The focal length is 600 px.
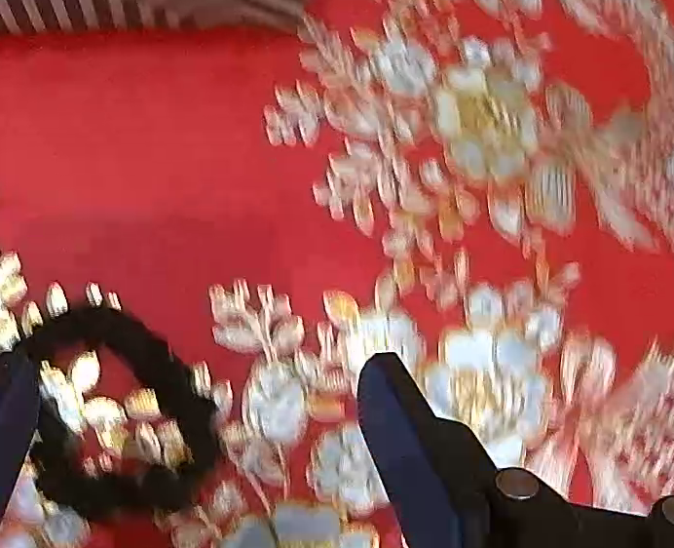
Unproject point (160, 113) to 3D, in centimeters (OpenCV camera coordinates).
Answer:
(-6.2, -5.7, 20.3)

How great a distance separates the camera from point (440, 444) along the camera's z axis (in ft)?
0.30

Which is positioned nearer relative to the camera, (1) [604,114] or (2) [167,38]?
(2) [167,38]

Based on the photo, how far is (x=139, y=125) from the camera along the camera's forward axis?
0.657 feet

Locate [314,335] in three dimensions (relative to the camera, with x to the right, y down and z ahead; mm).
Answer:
(-7, 20, 190)

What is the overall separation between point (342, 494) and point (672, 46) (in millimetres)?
270

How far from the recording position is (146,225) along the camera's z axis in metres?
0.19

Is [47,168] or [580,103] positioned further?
[580,103]

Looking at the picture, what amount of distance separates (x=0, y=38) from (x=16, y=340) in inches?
4.95

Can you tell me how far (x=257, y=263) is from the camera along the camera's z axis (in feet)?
0.64

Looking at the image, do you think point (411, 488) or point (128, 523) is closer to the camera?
point (411, 488)

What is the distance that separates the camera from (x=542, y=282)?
0.691 feet

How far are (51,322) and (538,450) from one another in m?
0.17

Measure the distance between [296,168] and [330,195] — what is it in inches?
0.60

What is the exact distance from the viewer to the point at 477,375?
0.642ft

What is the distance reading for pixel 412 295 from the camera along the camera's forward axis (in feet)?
0.66

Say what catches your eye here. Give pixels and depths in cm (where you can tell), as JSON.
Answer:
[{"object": "red gold-flowered tablecloth", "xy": [476, 125], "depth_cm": 22.6}, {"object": "striped tray", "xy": [9, 8], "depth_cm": 18.2}, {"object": "black bead bracelet", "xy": [121, 427]}]

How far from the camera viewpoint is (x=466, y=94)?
0.755 ft
